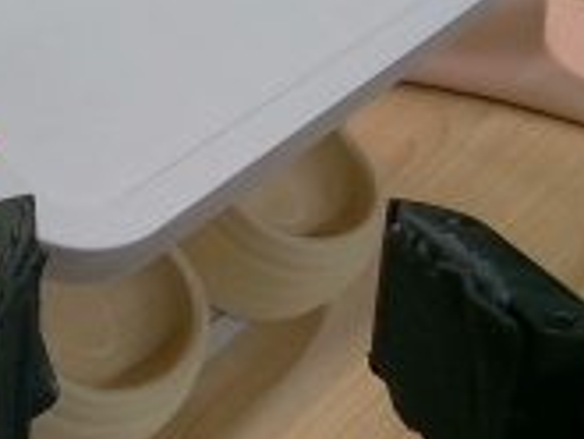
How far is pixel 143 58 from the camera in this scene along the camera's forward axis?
167mm

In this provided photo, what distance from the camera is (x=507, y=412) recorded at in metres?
0.080

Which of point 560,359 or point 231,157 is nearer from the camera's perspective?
point 560,359

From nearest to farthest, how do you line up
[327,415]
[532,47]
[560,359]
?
[560,359] < [327,415] < [532,47]

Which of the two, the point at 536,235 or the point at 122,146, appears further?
the point at 536,235

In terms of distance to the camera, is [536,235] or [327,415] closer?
[327,415]

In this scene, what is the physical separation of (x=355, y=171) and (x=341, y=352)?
0.081 metres

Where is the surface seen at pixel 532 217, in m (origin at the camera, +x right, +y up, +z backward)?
(0.124, 0.000, -0.443)

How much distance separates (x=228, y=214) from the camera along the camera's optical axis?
0.290 meters

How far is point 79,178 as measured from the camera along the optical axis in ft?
0.468

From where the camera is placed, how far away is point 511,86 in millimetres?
481

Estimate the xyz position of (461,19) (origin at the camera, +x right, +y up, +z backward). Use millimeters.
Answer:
(43, 52, -215)

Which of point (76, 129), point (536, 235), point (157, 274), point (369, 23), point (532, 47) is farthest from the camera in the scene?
point (532, 47)

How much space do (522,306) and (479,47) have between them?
40.4 centimetres

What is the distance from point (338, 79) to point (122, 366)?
0.432ft

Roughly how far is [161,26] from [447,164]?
29.3 centimetres

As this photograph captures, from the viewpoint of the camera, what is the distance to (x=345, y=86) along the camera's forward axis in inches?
7.14

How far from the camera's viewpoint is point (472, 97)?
48.9cm

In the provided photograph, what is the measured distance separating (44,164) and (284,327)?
0.215 m

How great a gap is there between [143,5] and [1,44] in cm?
3.7

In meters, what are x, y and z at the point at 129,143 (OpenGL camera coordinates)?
(-0.033, 0.015, -0.152)

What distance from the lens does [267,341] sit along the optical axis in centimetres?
33.7

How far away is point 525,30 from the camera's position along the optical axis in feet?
1.511
